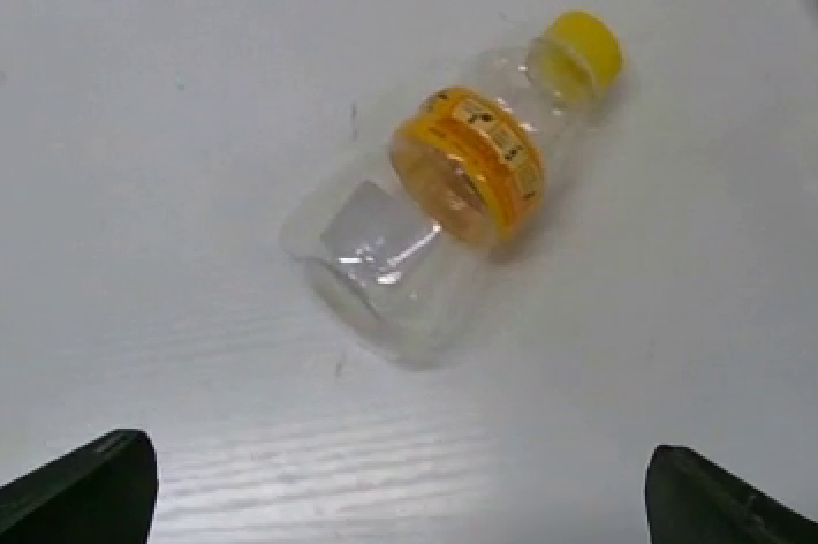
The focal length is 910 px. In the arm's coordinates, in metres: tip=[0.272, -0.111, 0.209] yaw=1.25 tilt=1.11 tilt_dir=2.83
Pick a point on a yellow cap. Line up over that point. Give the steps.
Yellow cap: pixel (584, 47)
Going straight down, the gripper lands at: (423, 519)
Error right in the picture ≈ 0.059 m
Error up in the picture ≈ 0.172 m
Picture right, in the arm's axes = (cos(yaw), sin(yaw)) = (cos(1.25), sin(1.25)) = (0.315, 0.949)
Picture up, in the arm's axes = (-sin(yaw), cos(yaw)) = (-0.949, 0.315)
Move = error right · picture right + error up · picture up = 0.059 · (0.315, 0.949) + 0.172 · (-0.949, 0.315) = (-0.145, 0.110) m
Target = tip + move = (0.272, -0.111) + (-0.145, 0.110) = (0.127, -0.001) m
Length of the move = √((-0.145)² + 0.110²) = 0.182 m
Lined up already (within 0.02 m)? 0.182 ≥ 0.02, so no
